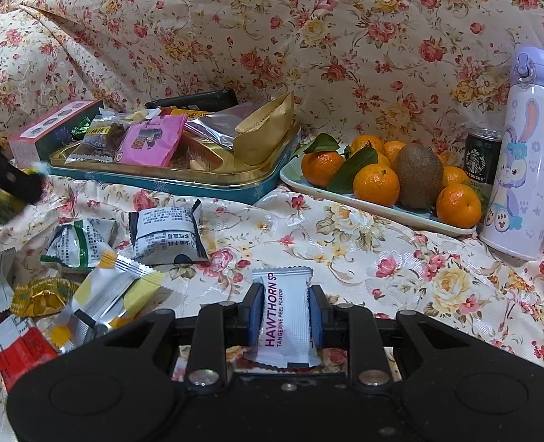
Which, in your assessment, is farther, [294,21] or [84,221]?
[294,21]

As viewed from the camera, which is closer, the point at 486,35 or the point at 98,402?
the point at 98,402

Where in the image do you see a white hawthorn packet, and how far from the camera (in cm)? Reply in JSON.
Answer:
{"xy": [283, 299], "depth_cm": 13.3}

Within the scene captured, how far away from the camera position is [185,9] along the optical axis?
0.933 feet

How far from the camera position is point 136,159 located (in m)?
0.256

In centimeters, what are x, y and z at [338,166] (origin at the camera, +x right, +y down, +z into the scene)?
(5.9, -4.9, 24.8)

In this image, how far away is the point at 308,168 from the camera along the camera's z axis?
0.843 ft

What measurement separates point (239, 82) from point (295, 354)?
1.142 ft

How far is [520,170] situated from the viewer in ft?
0.550

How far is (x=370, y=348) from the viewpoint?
0.066m

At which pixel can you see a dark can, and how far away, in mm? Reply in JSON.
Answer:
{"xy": [482, 155], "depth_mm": 226}

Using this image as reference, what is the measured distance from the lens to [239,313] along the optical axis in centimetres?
9.9

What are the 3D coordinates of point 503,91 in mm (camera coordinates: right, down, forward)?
(240, -138, 208)

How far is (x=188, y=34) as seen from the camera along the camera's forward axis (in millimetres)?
311

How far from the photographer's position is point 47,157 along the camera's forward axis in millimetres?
291

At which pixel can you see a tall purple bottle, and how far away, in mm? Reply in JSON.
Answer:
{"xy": [524, 155], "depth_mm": 164}

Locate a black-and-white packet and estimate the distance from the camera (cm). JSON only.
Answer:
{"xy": [166, 236], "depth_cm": 17.7}

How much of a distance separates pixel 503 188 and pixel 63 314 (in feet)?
1.078

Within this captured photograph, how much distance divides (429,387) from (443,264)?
146mm

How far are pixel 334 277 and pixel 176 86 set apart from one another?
14.99 inches

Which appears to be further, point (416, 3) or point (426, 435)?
point (416, 3)
